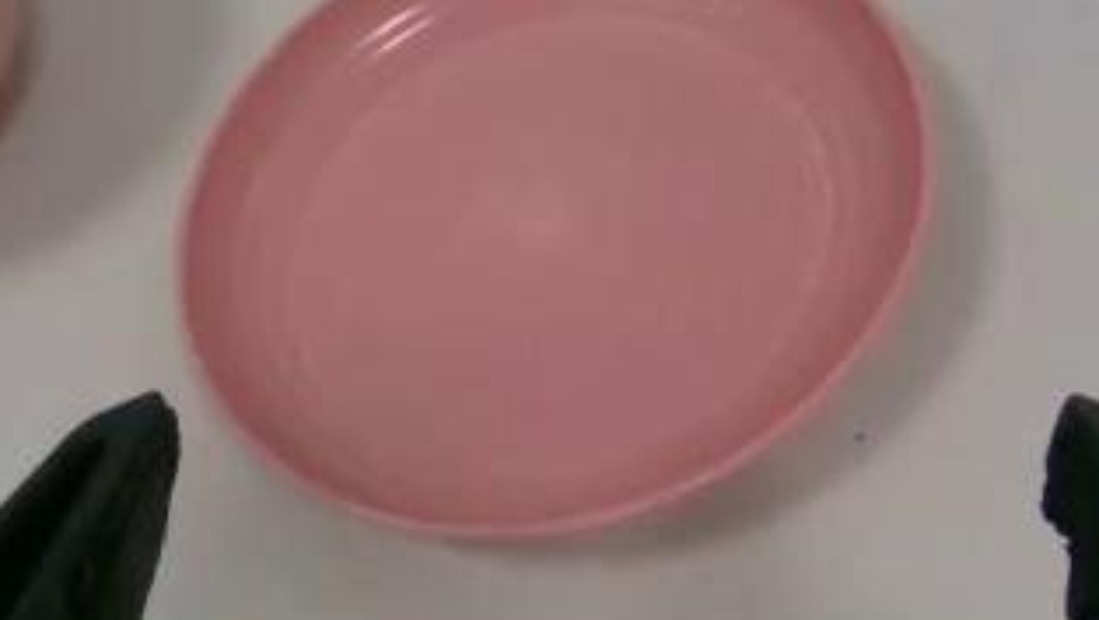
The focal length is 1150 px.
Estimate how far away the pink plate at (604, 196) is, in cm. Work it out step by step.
Actual span ≈ 16.3 cm
Endpoints: (201, 358), (916, 72)
Span in pixels = sqrt((916 - 201)^2 + (358 - 72)^2) = 770 px
Distance from the camera = focal length * actual span / span in pixels = 1150 * 16.3 / 770 = 24.3 cm
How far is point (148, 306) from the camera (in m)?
0.28
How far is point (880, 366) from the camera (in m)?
0.23
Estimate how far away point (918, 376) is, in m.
0.22
